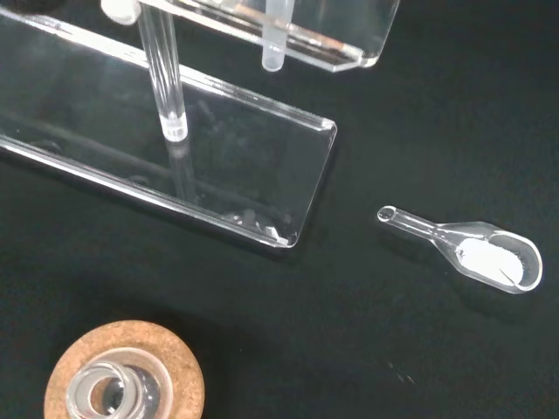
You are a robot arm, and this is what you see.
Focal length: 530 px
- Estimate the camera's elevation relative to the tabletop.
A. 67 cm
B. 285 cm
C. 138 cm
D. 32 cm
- D
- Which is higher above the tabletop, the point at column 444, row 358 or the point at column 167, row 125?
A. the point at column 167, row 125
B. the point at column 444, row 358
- A
